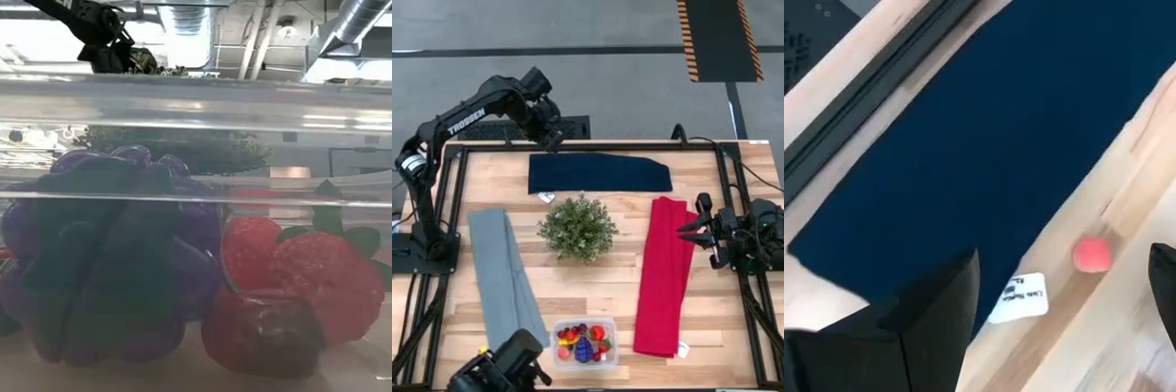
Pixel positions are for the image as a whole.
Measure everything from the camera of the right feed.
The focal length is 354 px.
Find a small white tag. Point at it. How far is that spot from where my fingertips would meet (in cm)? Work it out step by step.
Where the fingertips would meet: pixel (1063, 261), depth ~ 11.0 cm
Small white tag: pixel (1021, 296), depth ~ 28.8 cm
Forward = object depth - fingertip depth = 28.8 - 11.0 = 17.8 cm
Right of the fingertips ~ -1.7 cm
Down from the fingertips ~ 6.0 cm
Straight-line distance = sqrt(forward**2 + right**2 + down**2) = sqrt(17.8**2 + (-1.7)**2 + 6.0**2) = 18.9 cm
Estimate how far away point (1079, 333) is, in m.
0.308
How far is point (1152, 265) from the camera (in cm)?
10.4
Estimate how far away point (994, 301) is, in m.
0.278
